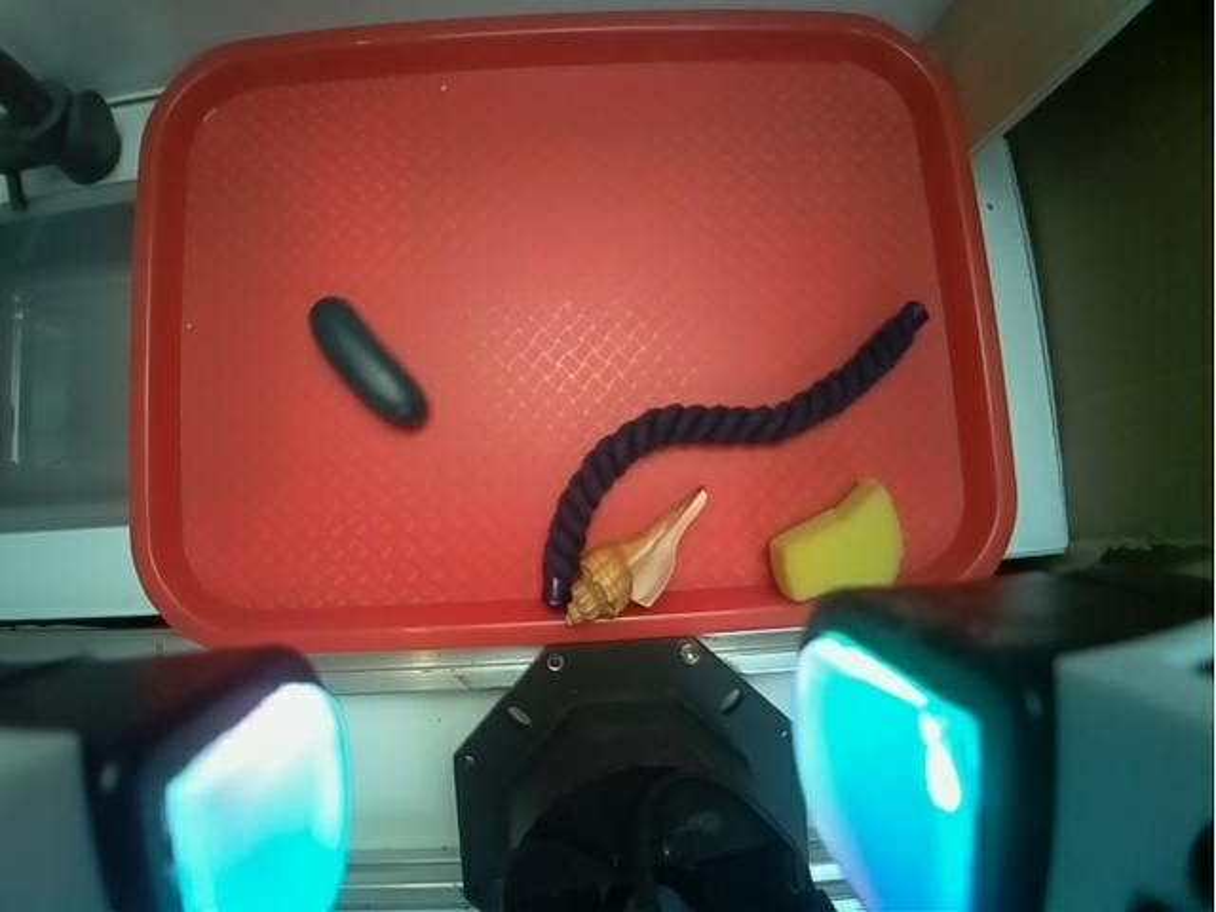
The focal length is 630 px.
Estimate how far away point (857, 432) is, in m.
0.297
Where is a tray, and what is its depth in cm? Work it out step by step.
Location: (162, 341)
Edges: (131, 356), (990, 302)
Size in pixels = √((990 - 131)² + (356 - 302)²) = 861 px
Real size ≈ 40.8 cm
Depth = focal length · real size / size in pixels = 630 · 40.8 / 861 = 29.9 cm
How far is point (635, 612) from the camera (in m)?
0.274
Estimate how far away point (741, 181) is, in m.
0.308
